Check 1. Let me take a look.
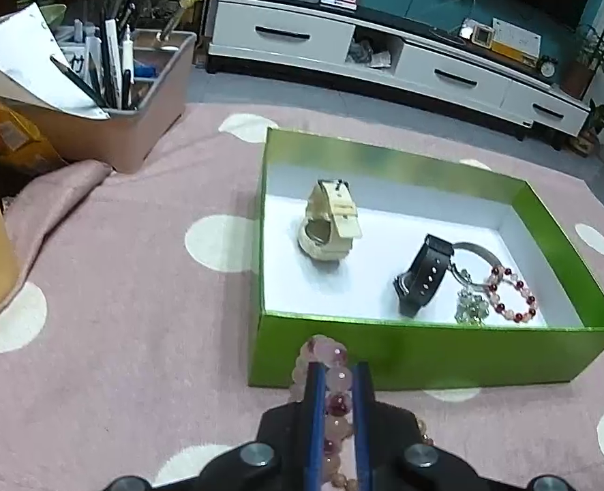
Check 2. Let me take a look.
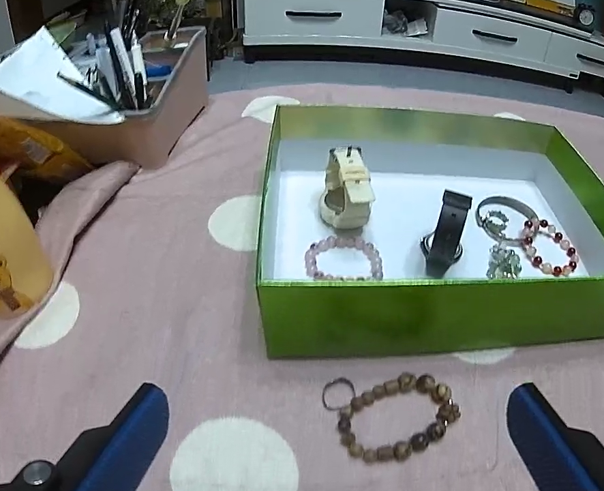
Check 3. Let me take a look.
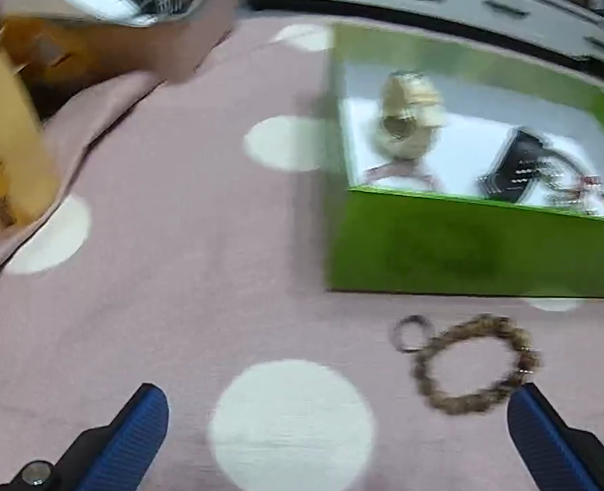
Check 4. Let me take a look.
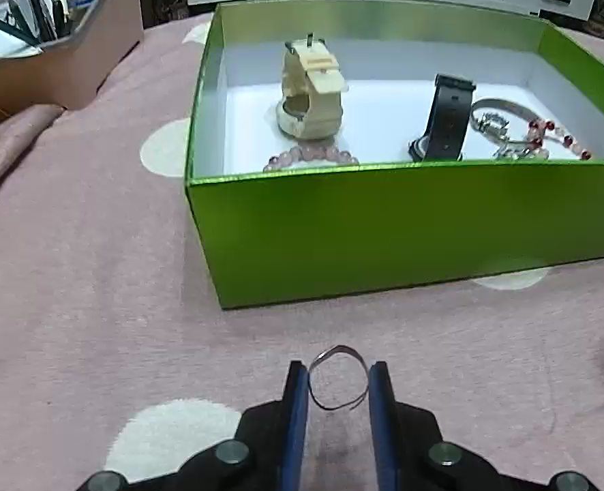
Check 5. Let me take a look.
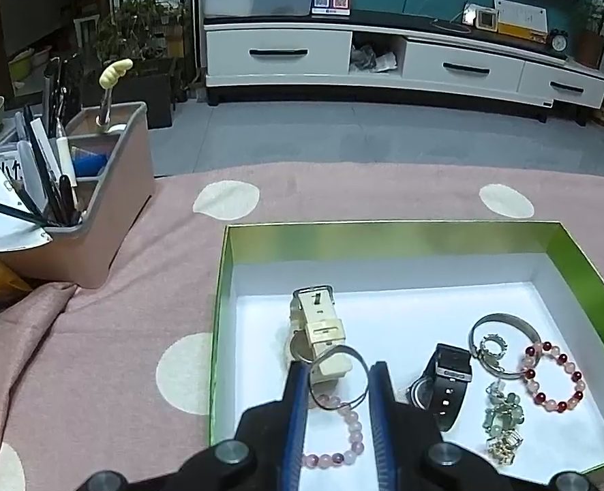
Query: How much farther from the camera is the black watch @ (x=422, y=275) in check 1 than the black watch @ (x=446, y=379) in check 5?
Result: 7.6cm
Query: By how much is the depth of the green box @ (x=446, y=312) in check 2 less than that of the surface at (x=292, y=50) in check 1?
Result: 147.8cm
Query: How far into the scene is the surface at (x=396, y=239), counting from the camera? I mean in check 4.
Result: 16.1cm
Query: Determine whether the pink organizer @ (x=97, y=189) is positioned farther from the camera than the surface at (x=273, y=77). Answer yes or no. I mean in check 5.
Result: No
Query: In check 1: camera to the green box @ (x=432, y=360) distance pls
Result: 24.2cm
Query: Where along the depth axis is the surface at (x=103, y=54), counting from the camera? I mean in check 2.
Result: 37.0cm
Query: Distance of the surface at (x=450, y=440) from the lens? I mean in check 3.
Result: 17.3cm
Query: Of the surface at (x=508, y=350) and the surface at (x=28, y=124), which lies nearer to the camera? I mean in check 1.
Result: The surface at (x=508, y=350)
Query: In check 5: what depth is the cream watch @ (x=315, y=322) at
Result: 24.4cm
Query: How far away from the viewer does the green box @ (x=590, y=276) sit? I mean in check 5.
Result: 26.8cm
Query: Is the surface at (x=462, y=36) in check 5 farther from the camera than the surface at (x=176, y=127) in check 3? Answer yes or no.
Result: Yes
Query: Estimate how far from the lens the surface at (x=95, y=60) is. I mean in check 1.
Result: 35.1cm
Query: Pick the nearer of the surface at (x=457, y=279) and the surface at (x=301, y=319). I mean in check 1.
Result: The surface at (x=301, y=319)
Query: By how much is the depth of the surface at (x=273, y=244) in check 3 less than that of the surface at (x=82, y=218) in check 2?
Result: 9.3cm
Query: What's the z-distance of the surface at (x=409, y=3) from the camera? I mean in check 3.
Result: 157.7cm
